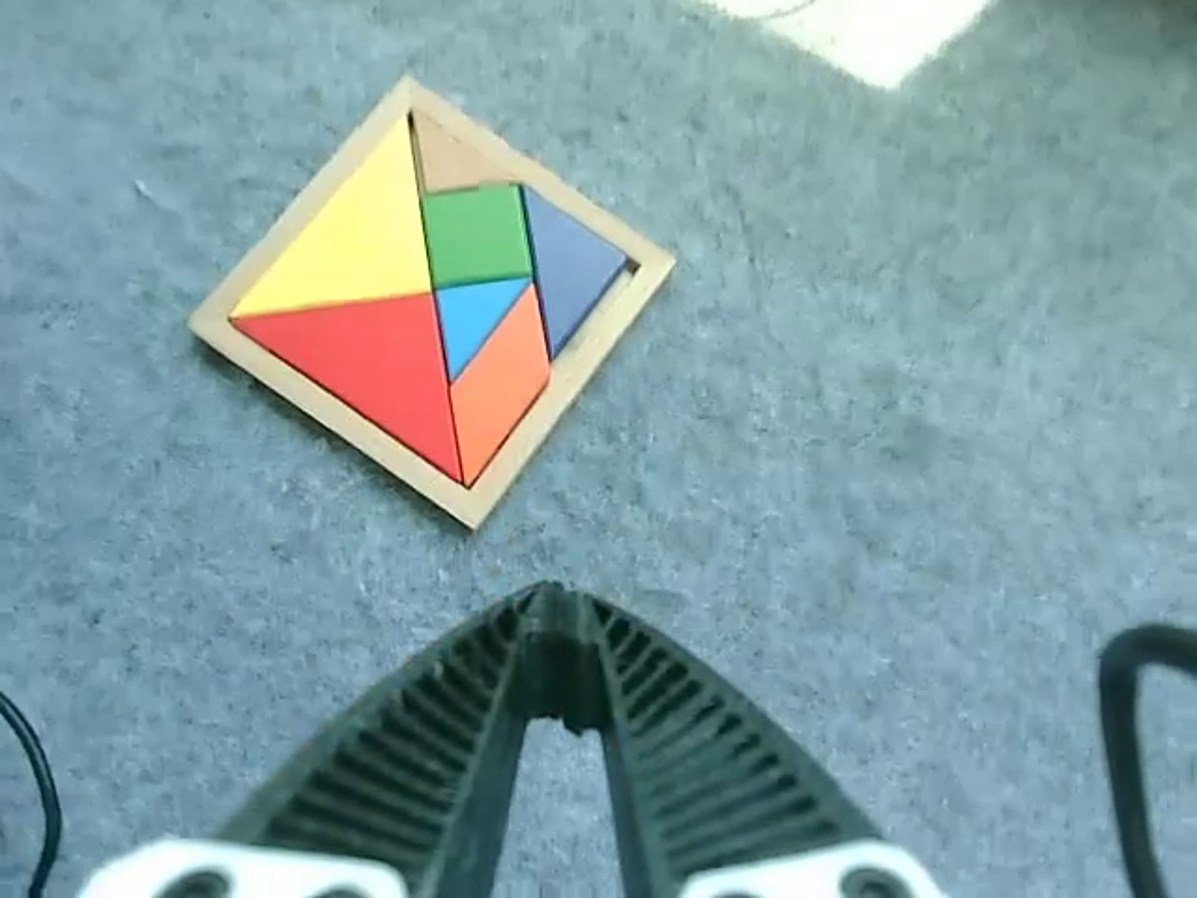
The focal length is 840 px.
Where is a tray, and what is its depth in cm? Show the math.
Location: (339, 412)
Opposite edges: (296, 199), (576, 396)
Size in pixels = √((576 − 296)² + (396 − 199)²) = 342 px
True size ≈ 11.9 cm
Depth = focal length × true size / size in pixels = 840 × 11.9 / 342 = 29.2 cm
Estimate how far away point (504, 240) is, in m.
0.297
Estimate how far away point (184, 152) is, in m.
0.303
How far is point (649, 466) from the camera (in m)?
0.296
